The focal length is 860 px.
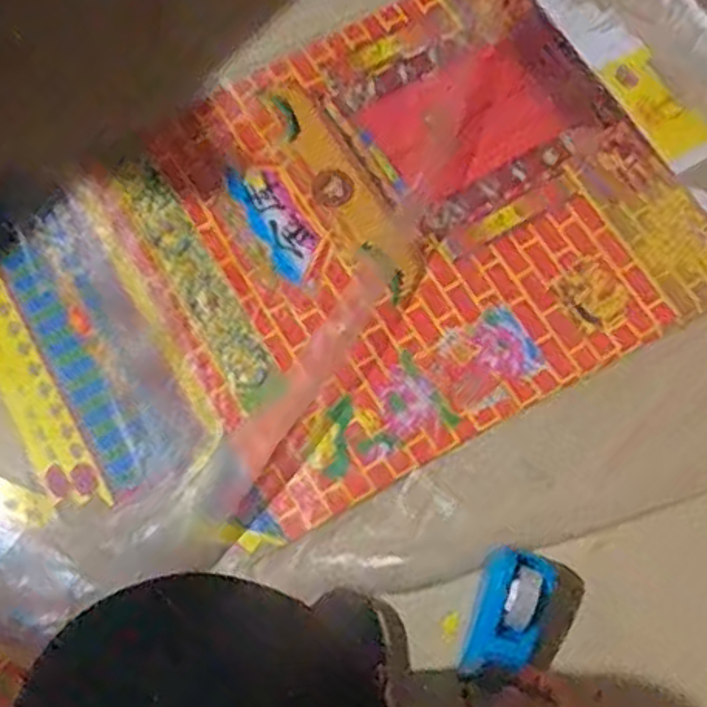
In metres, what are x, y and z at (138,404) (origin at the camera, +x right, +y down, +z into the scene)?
(-0.194, 0.047, 0.771)

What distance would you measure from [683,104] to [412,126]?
0.271 meters

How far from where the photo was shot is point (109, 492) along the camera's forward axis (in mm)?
747

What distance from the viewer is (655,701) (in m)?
0.688

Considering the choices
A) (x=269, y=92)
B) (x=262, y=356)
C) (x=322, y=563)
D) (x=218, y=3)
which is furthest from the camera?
(x=218, y=3)

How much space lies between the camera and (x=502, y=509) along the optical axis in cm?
75.1

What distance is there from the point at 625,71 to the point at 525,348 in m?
0.320

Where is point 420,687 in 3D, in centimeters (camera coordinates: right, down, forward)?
(5.4, 27.4, 69.1)

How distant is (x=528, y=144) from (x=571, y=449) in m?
0.308

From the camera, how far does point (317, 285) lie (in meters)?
0.820

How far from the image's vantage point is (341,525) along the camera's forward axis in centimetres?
73.8

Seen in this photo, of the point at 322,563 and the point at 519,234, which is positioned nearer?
the point at 322,563

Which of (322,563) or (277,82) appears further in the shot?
(277,82)

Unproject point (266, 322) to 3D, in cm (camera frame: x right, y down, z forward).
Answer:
(-8.1, -2.8, 80.6)

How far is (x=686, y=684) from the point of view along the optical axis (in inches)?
27.40

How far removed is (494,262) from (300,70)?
281 mm

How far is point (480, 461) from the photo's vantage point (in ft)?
2.492

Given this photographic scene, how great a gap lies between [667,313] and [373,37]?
1.338 feet

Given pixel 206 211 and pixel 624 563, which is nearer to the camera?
pixel 624 563

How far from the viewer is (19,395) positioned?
0.778m

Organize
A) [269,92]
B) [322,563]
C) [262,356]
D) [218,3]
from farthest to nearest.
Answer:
1. [218,3]
2. [269,92]
3. [262,356]
4. [322,563]

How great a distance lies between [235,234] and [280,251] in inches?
1.83

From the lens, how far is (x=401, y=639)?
698mm
